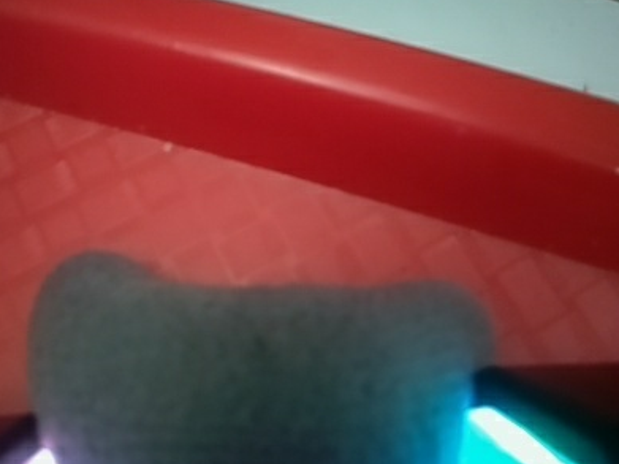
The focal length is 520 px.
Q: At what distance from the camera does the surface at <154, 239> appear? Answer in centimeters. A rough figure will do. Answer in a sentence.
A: From where the picture was taken, the surface at <154, 239> is about 9 centimeters away.
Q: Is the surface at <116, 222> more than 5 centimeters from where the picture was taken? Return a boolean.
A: true
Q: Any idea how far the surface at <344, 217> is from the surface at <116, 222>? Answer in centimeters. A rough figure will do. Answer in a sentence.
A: The distance from the surface at <344, 217> to the surface at <116, 222> is 4 centimeters.
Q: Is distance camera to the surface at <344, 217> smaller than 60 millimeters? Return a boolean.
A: false
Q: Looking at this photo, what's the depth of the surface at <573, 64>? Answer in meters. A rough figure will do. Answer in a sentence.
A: Seen from the camera, the surface at <573, 64> lies at a depth of 0.10 meters.
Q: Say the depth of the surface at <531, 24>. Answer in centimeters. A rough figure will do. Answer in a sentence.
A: The surface at <531, 24> is at a depth of 10 centimeters.
